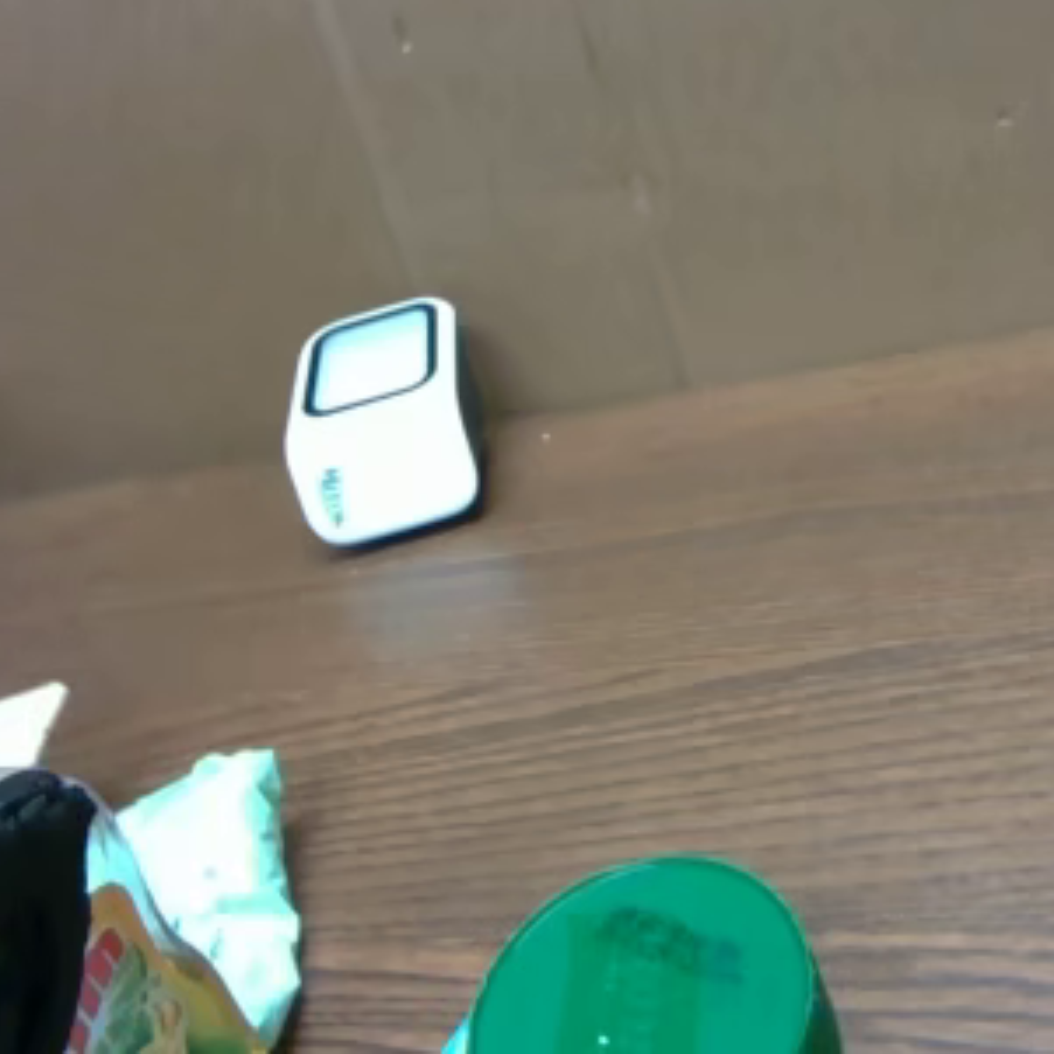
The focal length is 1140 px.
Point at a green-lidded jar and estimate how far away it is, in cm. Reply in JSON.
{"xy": [660, 964], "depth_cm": 20.9}
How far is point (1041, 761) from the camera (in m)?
0.338
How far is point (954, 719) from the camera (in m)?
0.363
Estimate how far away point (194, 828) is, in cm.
37.0
